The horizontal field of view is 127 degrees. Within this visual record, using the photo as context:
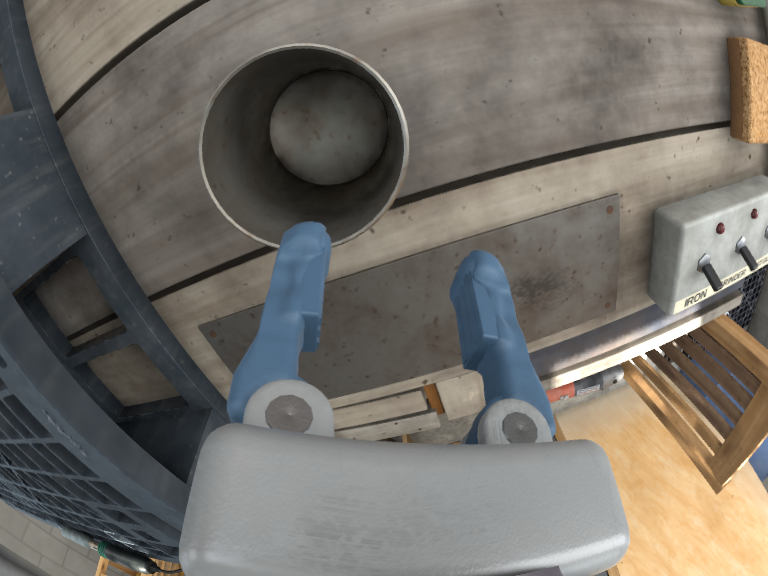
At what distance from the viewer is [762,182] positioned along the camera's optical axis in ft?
0.693

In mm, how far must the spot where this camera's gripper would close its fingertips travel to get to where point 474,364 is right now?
45

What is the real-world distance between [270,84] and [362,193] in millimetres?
82

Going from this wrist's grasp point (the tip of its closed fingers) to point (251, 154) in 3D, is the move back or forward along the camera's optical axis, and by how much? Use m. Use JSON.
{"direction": "forward", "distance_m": 0.057}

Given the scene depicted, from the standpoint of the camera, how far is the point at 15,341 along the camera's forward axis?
0.432 feet

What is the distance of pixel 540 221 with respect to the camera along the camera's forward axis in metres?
0.256

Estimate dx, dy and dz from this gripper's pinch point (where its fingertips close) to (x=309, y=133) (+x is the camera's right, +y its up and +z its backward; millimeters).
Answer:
(-54, 97, -95)

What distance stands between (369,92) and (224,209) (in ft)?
0.435

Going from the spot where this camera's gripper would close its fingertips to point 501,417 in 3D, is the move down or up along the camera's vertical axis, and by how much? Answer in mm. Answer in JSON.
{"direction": "down", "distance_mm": 38}

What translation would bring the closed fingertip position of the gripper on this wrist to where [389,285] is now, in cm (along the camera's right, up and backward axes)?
(0.1, -0.7, -15.8)

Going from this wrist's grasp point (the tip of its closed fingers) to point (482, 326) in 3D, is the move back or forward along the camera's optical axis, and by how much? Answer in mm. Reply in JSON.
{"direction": "back", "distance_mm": 28}

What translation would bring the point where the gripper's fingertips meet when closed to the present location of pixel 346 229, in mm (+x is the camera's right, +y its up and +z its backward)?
(-20, 17, -30)

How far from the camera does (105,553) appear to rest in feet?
1.082

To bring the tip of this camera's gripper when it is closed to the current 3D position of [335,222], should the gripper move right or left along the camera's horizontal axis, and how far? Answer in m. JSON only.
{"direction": "left", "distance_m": 0.027}

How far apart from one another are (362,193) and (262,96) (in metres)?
0.082

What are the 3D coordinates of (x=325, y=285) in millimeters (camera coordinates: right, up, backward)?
(-47, 2, -278)

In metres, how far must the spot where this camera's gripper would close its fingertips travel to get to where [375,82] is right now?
0.080

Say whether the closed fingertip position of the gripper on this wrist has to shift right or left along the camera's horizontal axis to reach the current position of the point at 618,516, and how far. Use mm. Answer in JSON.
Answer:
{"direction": "right", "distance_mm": 37}

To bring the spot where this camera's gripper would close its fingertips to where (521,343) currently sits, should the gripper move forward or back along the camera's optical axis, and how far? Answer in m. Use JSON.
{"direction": "back", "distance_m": 0.029}

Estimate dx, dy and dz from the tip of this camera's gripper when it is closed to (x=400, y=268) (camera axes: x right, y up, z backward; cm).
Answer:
(1.0, 0.7, -15.1)
